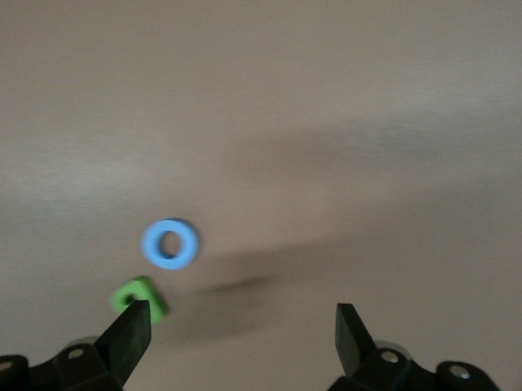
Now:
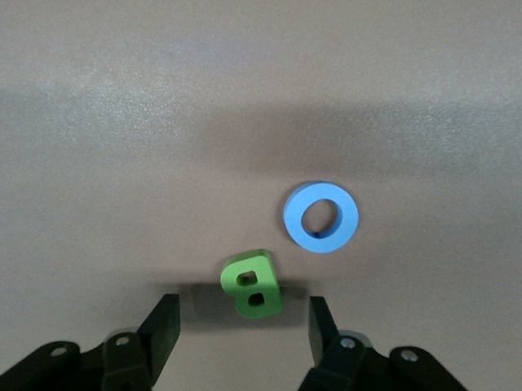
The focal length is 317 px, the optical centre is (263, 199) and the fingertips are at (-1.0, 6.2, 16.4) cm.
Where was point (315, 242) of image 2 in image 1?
[169, 262]
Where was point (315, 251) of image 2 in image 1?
[173, 268]
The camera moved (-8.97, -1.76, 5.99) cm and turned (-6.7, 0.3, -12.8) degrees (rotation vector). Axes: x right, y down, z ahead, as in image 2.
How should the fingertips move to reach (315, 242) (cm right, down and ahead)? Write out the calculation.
Match in image 1: (169, 262)
Lens distortion: small
Without the rotation = (169, 262) rotated by (6.7, -0.3, 12.8) degrees = (161, 202)
Disparity in x = 161 - 315 = -154 px
Pixels from centre = 161 - 263 = -102 px
Depth = (focal length * move right - pixels from centre * move ahead) / disparity = (317 * (-8.97) - (-102) * 5.99) / (-154) = (-2843.49 - (-610.98)) / (-154) = -2232.51 / (-154) = 14.5 cm
Right of the camera = (x - centre x) * depth / focal length = (315 - 263) * 14.5 / 317 = 2.4 cm
Down from the camera = (y - centre y) * depth / focal length = (242 - 199) * 14.5 / 317 = 2.0 cm
From the fingertips = (right, down, depth) - fingertips = (2.4, 2.0, 14.5) - (-1.0, 6.2, 16.4) = (3.4, -4.2, -1.9) cm
Between the fingers? no
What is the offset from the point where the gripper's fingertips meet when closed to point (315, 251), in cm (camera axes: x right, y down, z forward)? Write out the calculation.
Match in image 1: (173, 268)
Lens distortion: small
Without the rotation = (173, 268) rotated by (6.7, -0.3, 12.8) degrees = (164, 209)
Disparity in x = 164 - 315 = -151 px
Pixels from centre = 164 - 263 = -99 px
Depth = (focal length * move right - pixels from centre * move ahead) / disparity = (317 * (-8.97) - (-99) * 5.99) / (-151) = (-2843.49 - (-593.01)) / (-151) = -2250.48 / (-151) = 14.9 cm
Right of the camera = (x - centre x) * depth / focal length = (315 - 263) * 14.9 / 317 = 2.4 cm
Down from the camera = (y - centre y) * depth / focal length = (251 - 199) * 14.9 / 317 = 2.4 cm
From the fingertips = (right, down, depth) - fingertips = (2.4, 2.4, 14.9) - (-1.0, 6.2, 16.4) = (3.4, -3.8, -1.5) cm
Between the fingers? no
